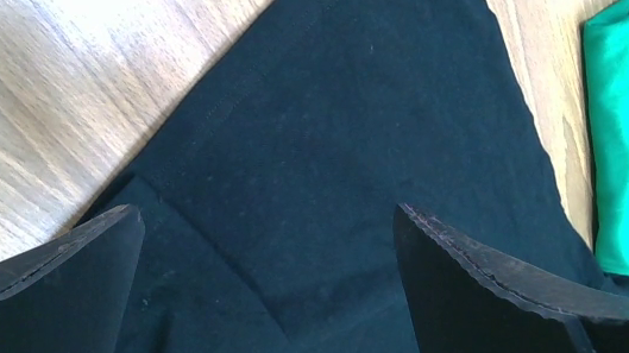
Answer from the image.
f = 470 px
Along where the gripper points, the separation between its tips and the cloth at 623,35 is 7.6in.
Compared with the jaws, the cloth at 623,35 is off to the right.
